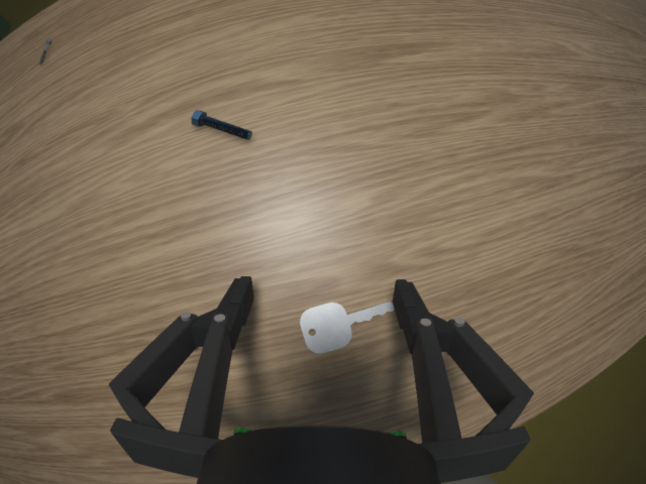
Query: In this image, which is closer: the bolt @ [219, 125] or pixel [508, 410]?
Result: Pixel [508, 410]
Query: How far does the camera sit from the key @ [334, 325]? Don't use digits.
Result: Seven inches
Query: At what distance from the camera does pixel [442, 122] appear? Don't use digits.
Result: Seven inches
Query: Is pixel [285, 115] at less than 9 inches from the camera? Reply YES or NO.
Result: YES
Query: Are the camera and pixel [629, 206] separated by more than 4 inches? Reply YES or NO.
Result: YES
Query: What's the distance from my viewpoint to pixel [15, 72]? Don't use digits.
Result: Seven inches
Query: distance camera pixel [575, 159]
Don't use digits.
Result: Eight inches
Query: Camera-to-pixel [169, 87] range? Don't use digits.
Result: Seven inches
